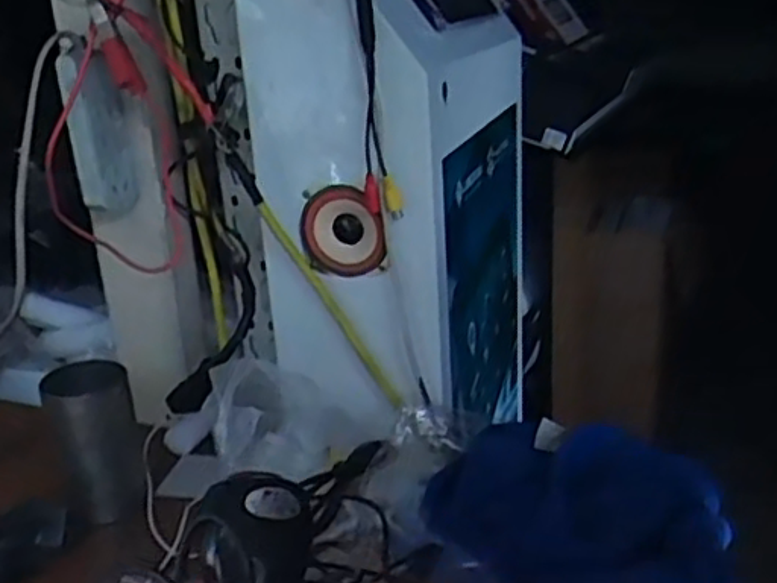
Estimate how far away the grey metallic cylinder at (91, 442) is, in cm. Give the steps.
Endpoints: (78, 361), (113, 522)
Real span ≈ 13.2 cm
Apparent span = √((113 − 78)² + (522 − 361)²) = 165 px
Focal length ≈ 860 px
Depth = focal length × real span / apparent span = 860 × 13.2 / 165 = 68.8 cm
